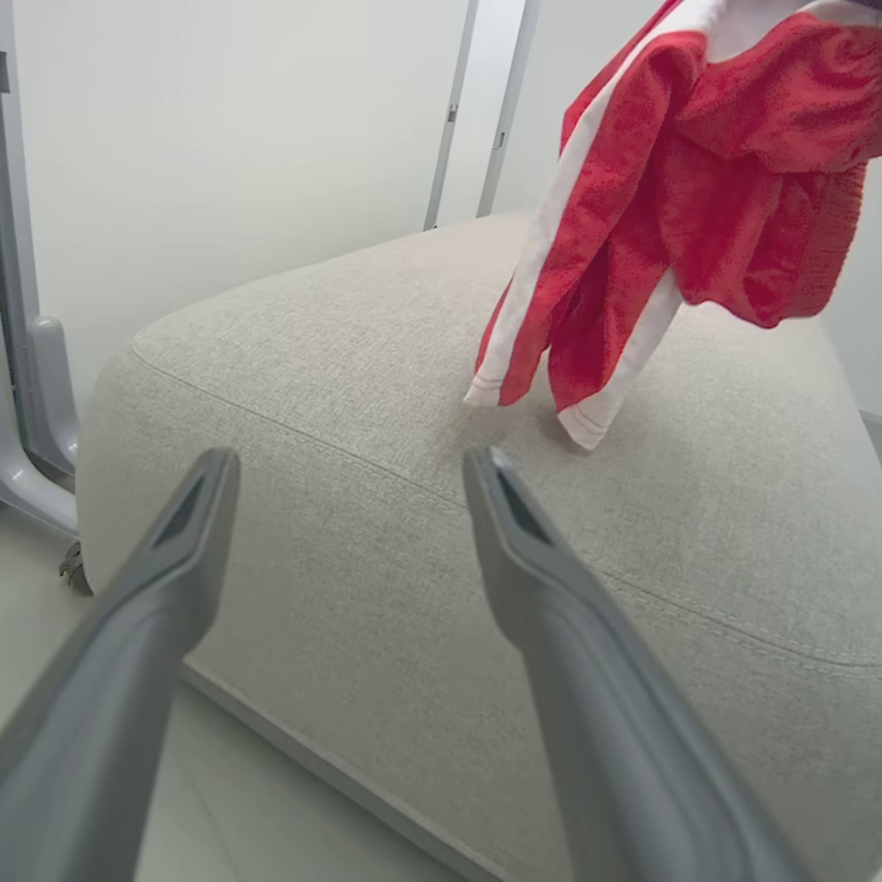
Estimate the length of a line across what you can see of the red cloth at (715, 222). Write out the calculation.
Actual size: about 12.9 cm
Edge pixels: (560, 162), (839, 270)
Apparent size = sqrt((839 - 560)^2 + (270 - 162)^2) = 299 px
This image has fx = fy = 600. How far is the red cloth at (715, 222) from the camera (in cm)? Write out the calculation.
Depth = focal length * actual size / apparent size = 600 * 12.9 / 299 = 25.9 cm
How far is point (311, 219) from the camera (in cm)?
104.1
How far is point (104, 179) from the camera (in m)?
0.660
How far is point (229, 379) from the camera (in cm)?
38.9
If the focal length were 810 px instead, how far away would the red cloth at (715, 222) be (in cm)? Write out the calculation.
Depth = focal length * actual size / apparent size = 810 * 12.9 / 299 = 34.9 cm
